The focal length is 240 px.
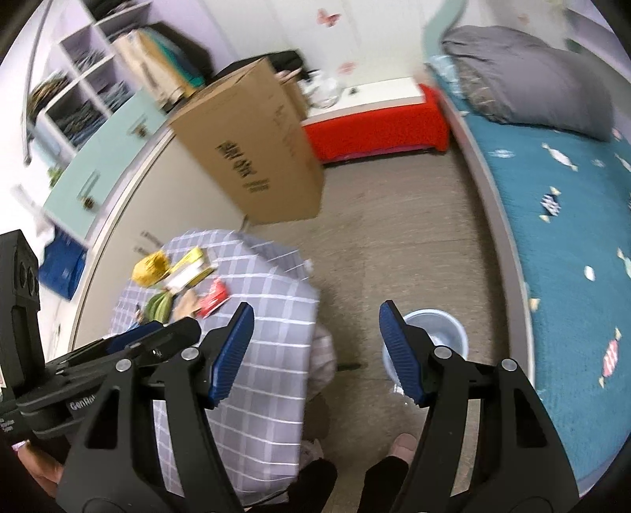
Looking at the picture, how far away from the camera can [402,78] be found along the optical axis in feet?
3.821

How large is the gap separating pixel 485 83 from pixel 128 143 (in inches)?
58.80

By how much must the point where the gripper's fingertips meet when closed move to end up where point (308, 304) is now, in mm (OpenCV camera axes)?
(-11, 43, 187)

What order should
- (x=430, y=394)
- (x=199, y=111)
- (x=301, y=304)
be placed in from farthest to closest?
(x=199, y=111), (x=301, y=304), (x=430, y=394)

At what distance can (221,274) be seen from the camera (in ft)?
1.275

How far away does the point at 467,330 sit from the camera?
763mm

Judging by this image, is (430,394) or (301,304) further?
(301,304)

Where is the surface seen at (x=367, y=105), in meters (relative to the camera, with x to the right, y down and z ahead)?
(0.266, -0.719, 1.109)

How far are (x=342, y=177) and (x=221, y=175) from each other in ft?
2.316

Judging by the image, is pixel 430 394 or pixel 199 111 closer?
pixel 430 394

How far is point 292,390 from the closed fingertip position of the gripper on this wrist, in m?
0.185

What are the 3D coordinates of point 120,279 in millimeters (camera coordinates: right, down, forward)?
(-730, 135, 681)

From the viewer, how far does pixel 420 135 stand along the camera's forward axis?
1158mm

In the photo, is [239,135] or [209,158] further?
[209,158]

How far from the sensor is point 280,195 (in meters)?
1.231

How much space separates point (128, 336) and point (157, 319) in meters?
0.251

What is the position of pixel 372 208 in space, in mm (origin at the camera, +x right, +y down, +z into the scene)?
(294, -185, 1237)

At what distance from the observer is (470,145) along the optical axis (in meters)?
0.760

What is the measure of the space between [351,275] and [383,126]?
790mm

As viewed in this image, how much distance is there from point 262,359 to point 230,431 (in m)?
0.120

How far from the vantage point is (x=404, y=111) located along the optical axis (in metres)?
1.051

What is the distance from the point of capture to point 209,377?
0.064 m

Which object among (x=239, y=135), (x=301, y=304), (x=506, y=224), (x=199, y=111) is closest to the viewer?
(x=301, y=304)

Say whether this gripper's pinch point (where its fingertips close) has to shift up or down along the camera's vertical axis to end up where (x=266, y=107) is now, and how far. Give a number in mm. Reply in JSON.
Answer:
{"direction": "up", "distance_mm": 588}

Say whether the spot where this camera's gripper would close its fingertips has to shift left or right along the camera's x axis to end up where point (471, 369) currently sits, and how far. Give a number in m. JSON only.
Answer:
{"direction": "right", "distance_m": 0.054}

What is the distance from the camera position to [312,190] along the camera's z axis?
49.69 inches

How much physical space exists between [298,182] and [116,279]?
91.8cm
